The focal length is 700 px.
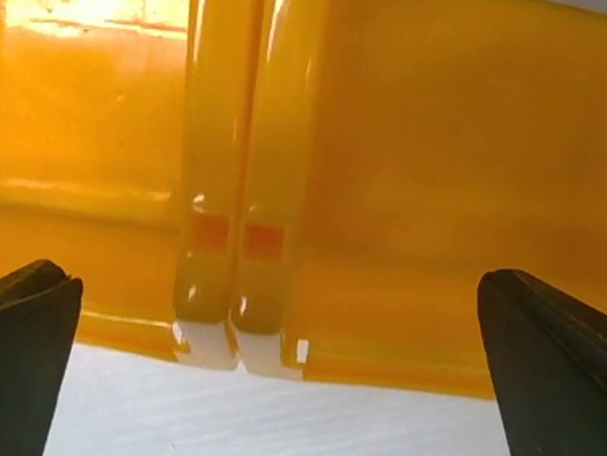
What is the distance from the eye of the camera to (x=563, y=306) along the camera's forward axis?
0.383 ft

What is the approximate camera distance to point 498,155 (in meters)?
0.191

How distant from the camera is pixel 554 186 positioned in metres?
0.193

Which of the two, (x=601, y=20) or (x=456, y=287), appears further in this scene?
(x=456, y=287)

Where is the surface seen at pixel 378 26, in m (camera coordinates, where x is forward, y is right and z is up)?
(0.178, 0.019, 0.051)

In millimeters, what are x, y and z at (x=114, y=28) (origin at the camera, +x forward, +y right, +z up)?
(184, -50, 53)

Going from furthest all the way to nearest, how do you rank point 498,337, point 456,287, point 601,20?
1. point 456,287
2. point 601,20
3. point 498,337

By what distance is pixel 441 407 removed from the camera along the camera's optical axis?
224 millimetres

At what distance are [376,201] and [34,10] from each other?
106 millimetres

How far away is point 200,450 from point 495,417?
9.5 cm

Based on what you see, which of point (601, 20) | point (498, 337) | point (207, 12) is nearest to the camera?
point (207, 12)

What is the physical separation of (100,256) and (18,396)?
74mm

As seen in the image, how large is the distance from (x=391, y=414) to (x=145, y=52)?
0.133 metres

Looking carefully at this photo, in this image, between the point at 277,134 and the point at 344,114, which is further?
the point at 344,114

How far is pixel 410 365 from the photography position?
0.169m

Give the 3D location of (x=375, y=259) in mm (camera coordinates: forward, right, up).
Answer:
(202, 20, -9)

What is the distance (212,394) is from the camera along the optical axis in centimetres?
22.6

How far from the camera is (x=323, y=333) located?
17.2 centimetres

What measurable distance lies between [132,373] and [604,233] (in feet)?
0.485

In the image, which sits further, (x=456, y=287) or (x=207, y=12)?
(x=456, y=287)

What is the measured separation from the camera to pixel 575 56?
0.181m

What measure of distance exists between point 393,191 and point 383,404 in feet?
0.235

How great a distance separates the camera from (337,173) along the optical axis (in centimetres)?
19.3
